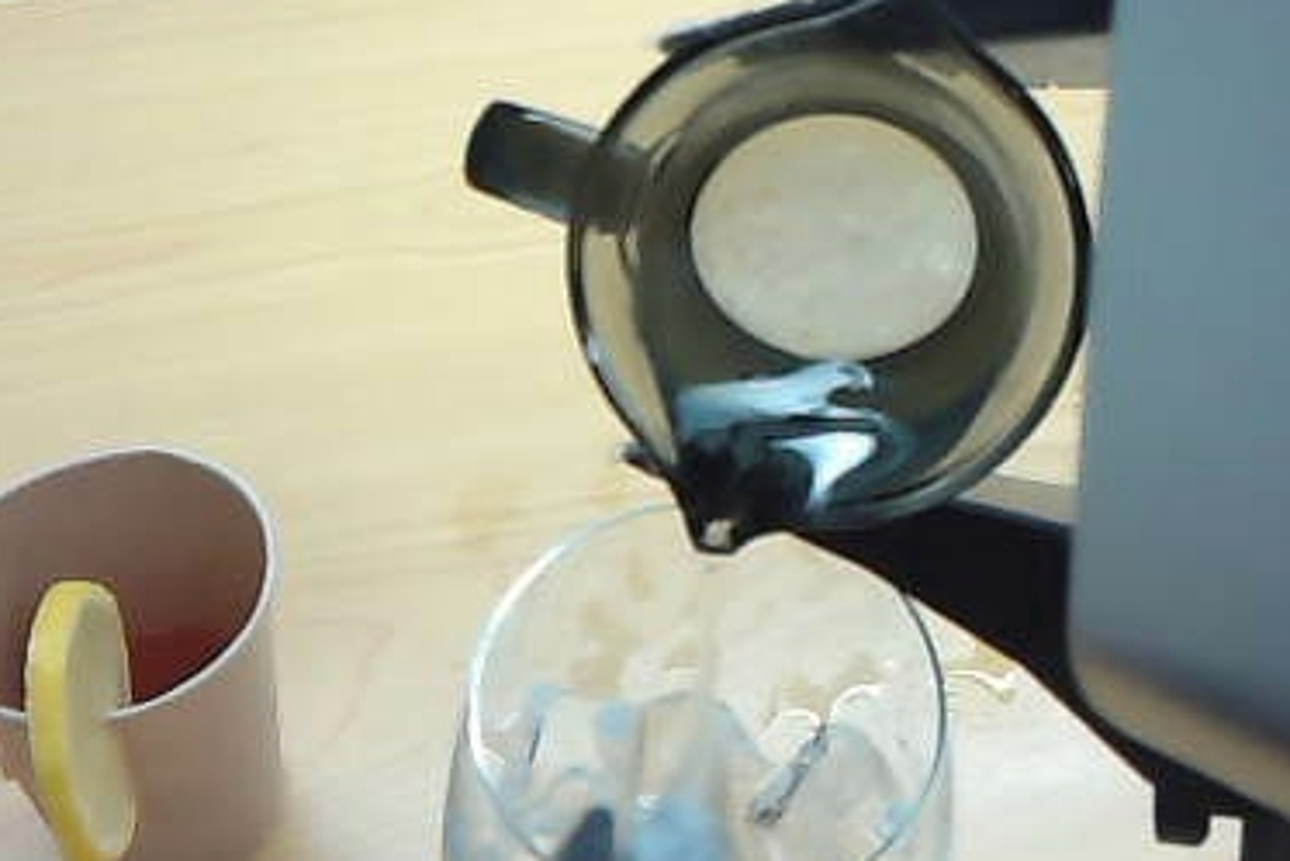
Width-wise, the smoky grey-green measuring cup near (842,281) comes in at 6.0cm.
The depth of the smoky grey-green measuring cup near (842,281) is 19.6cm.
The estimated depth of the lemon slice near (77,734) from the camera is 30.2cm.
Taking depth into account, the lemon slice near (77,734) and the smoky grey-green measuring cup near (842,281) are 19.9cm apart.
